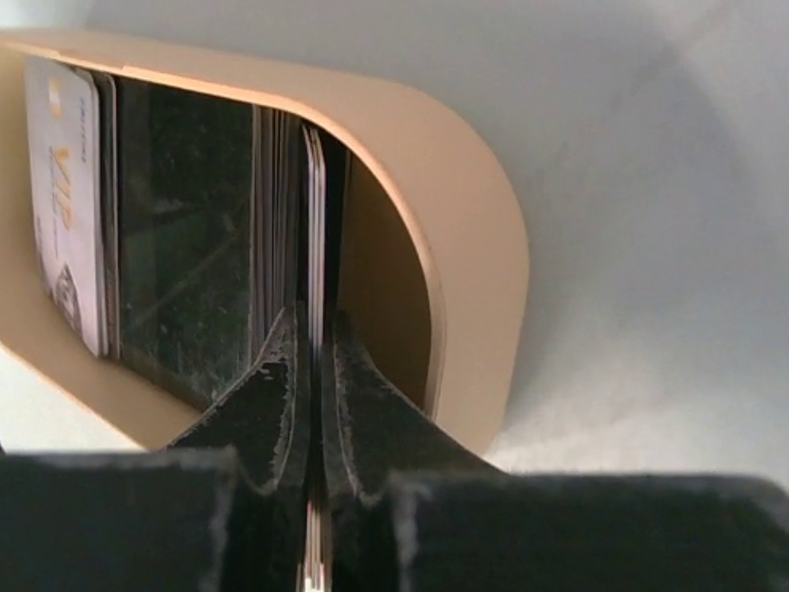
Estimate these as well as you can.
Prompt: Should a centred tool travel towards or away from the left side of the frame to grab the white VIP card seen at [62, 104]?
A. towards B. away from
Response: A

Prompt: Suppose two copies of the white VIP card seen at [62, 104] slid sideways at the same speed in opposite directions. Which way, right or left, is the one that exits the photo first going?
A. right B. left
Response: B

